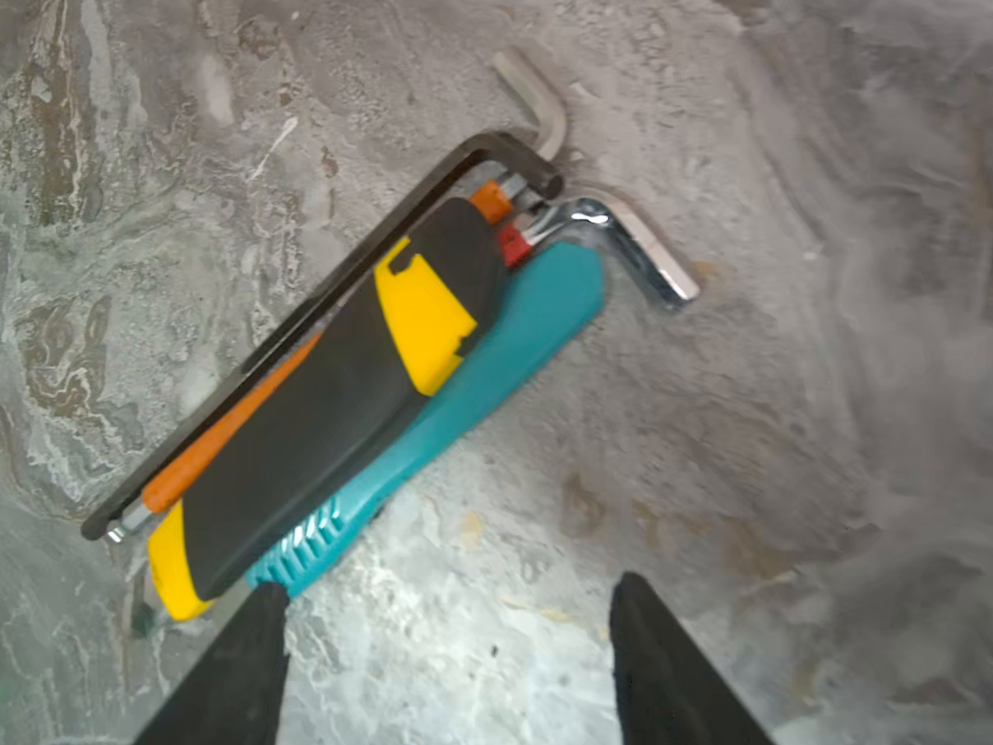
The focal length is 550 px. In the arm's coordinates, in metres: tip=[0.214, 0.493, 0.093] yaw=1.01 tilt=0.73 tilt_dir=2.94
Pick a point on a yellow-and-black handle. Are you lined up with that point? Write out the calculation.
Yellow-and-black handle: pixel (417, 314)
Going straight down, the gripper lands at: (506, 529)
Error right in the image ≈ -0.017 m
Error up in the image ≈ 0.058 m
Image right, in the arm's axes = (cos(yaw), sin(yaw)) = (cos(1.01), sin(1.01)) = (0.532, 0.847)
Image up, in the arm's axes = (-sin(yaw), cos(yaw)) = (-0.847, 0.532)
Move = error right × image right + error up × image up = -0.017 × (0.532, 0.847) + 0.058 × (-0.847, 0.532) = (-0.058, 0.016) m
Target = tip + move = (0.214, 0.493) + (-0.058, 0.016) = (0.156, 0.509) m
Distance to move = √((-0.058)² + 0.016²) = 0.060 m
Lined up (within 0.02 m)? 0.060 ≥ 0.02, so no
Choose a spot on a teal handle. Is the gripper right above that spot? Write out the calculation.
Teal handle: pixel (553, 303)
Going straight down, the gripper lands at: (506, 529)
Error right in the image ≈ 0.018 m
Error up in the image ≈ 0.062 m
Image right, in the arm's axes = (cos(yaw), sin(yaw)) = (cos(1.01), sin(1.01)) = (0.532, 0.847)
Image up, in the arm's axes = (-sin(yaw), cos(yaw)) = (-0.847, 0.532)
Move = error right × image right + error up × image up = 0.018 × (0.532, 0.847) + 0.062 × (-0.847, 0.532) = (-0.043, 0.048) m
Target = tip + move = (0.214, 0.493) + (-0.043, 0.048) = (0.171, 0.541) m
Distance to move = √((-0.043)² + 0.048²) = 0.064 m
Lined up (within 0.02 m)? 0.064 ≥ 0.02, so no
